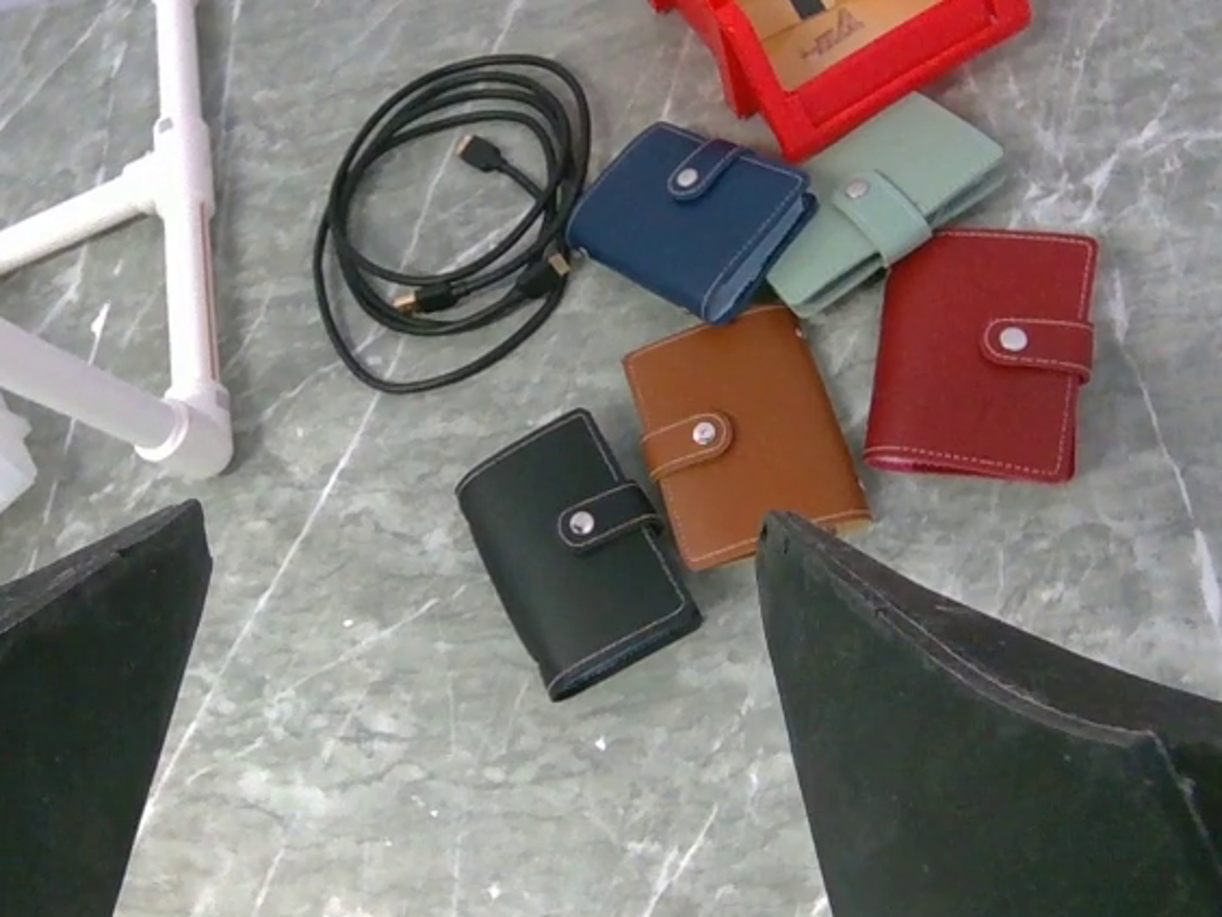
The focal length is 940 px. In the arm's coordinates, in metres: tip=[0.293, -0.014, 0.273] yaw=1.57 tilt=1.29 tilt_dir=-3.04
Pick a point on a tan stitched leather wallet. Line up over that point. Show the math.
Tan stitched leather wallet: pixel (748, 456)
Spot straight below the gripper: (732, 698)
Error right in the picture ~ 0.018 m
Error up in the picture ~ 0.093 m
Picture right, in the arm's axes = (cos(yaw), sin(yaw)) = (cos(1.57), sin(1.57)) = (0.001, 1.000)
Picture up, in the arm's axes = (-sin(yaw), cos(yaw)) = (-1.000, 0.001)
Move = error right * picture right + error up * picture up = 0.018 * (0.001, 1.000) + 0.093 * (-1.000, 0.001) = (-0.093, 0.018) m
New position = tip + move = (0.293, -0.014) + (-0.093, 0.018) = (0.200, 0.004) m
Distance to move = sqrt((-0.093)**2 + 0.018**2) = 0.095 m
Lined up before moving (within 0.02 m)? 0.095 >= 0.02, so no
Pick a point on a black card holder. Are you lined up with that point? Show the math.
Black card holder: pixel (562, 519)
Spot straight below the gripper: (732, 698)
Error right in the picture ~ -0.059 m
Error up in the picture ~ 0.071 m
Picture right, in the arm's axes = (cos(yaw), sin(yaw)) = (cos(1.57), sin(1.57)) = (0.001, 1.000)
Picture up, in the arm's axes = (-sin(yaw), cos(yaw)) = (-1.000, 0.001)
Move = error right * picture right + error up * picture up = -0.059 * (0.001, 1.000) + 0.071 * (-1.000, 0.001) = (-0.071, -0.059) m
New position = tip + move = (0.293, -0.014) + (-0.071, -0.059) = (0.222, -0.073) m
Distance to move = sqrt((-0.071)**2 + (-0.059)**2) = 0.092 m
Lined up (within 0.02 m)? 0.092 >= 0.02, so no
